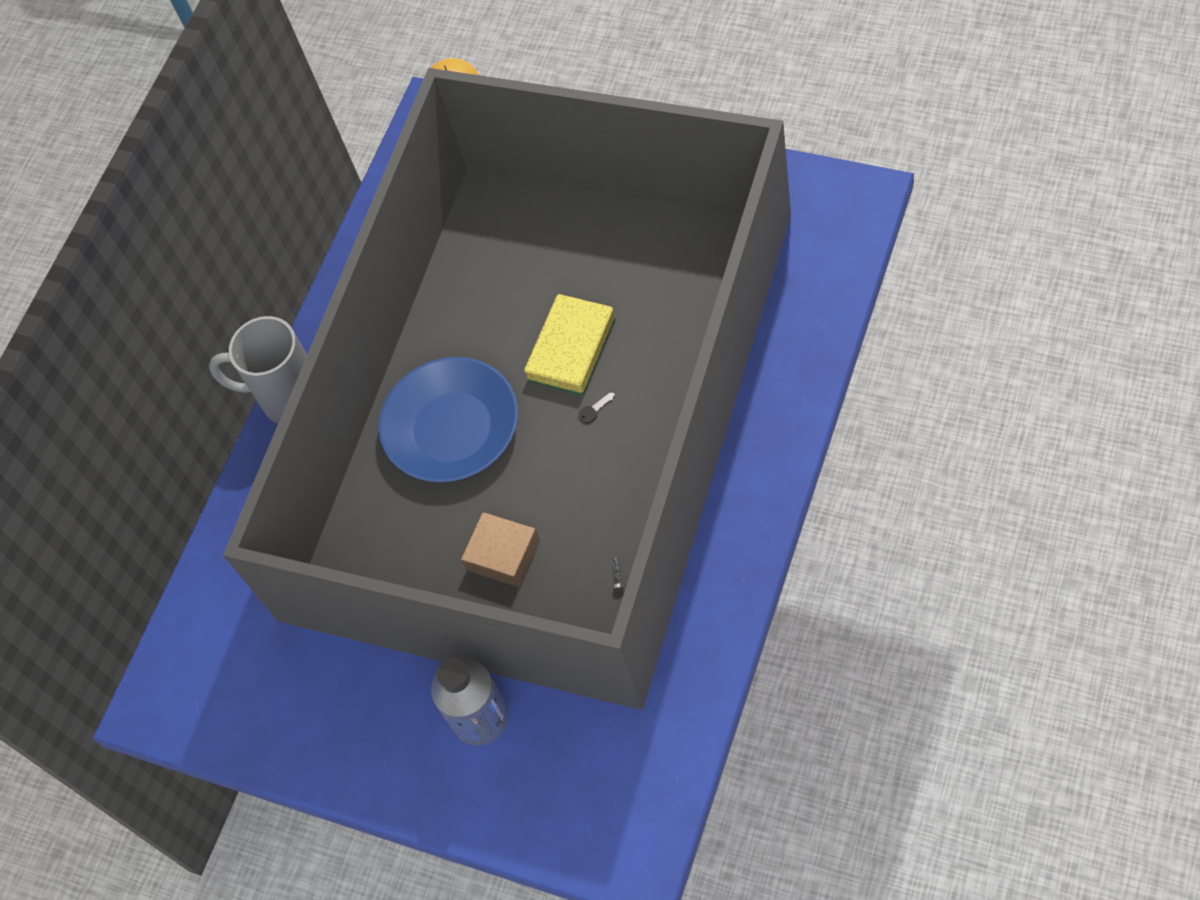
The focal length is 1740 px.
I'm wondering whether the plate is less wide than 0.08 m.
no
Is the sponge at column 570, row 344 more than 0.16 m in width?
no
